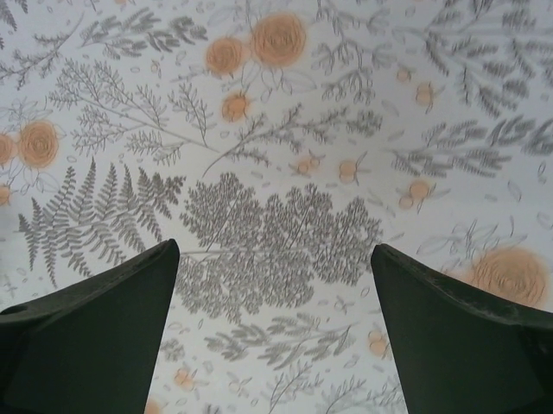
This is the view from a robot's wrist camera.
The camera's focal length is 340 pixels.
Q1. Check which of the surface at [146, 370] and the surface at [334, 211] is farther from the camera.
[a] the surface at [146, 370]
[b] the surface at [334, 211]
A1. b

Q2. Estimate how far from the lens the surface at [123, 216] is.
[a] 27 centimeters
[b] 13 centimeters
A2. a

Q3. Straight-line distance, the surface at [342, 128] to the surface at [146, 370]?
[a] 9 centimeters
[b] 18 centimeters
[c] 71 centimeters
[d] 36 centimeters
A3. b

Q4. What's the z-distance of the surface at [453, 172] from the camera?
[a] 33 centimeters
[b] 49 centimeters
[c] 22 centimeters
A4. c

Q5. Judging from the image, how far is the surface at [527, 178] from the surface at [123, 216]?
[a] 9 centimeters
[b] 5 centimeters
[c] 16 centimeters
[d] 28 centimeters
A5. d

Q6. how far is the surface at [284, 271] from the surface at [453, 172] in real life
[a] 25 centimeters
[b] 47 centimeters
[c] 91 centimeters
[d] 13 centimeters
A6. d

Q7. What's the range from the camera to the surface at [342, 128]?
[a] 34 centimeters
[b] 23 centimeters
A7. b

